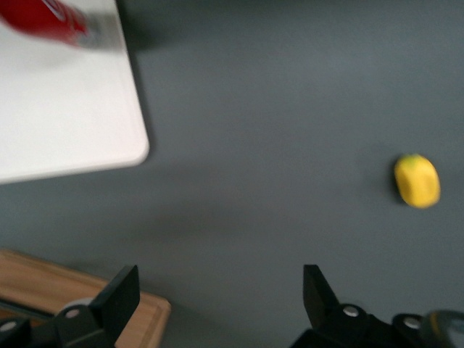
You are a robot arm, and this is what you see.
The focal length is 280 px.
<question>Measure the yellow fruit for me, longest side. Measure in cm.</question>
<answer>My estimate is 8.2 centimetres.</answer>
